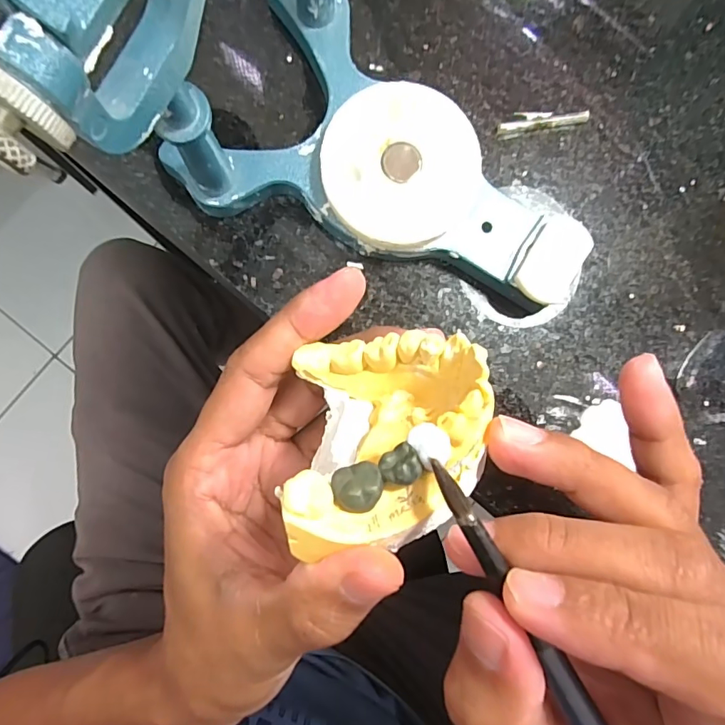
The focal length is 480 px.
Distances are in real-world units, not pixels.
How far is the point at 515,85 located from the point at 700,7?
0.08 metres

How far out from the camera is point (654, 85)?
20.0cm

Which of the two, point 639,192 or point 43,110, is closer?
point 43,110

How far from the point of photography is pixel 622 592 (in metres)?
0.10

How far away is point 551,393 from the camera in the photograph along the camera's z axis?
0.613ft

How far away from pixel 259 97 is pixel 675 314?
182 mm

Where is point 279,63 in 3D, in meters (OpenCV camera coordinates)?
(-0.031, -0.112, 0.191)

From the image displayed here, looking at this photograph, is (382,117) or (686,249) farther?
(686,249)

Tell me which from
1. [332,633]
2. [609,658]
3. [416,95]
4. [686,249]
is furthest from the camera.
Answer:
[686,249]

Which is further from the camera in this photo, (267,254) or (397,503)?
(267,254)

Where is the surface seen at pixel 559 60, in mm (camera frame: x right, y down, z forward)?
(77, -117, 198)

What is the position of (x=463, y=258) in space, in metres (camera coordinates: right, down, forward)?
(0.037, -0.037, 0.180)

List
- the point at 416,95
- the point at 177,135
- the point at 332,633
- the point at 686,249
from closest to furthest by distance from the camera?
the point at 332,633
the point at 177,135
the point at 416,95
the point at 686,249

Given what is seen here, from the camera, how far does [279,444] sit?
0.17m

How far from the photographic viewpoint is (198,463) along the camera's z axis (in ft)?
0.48

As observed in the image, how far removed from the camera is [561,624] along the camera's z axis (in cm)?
9.2

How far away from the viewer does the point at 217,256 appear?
0.18 meters

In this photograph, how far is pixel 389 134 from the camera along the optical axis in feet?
0.57

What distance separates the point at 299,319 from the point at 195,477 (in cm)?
5.9

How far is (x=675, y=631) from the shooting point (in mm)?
86

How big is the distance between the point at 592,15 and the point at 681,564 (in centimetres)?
20.6

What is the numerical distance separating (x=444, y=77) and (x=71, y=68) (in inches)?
5.67

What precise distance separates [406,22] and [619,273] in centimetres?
12.7
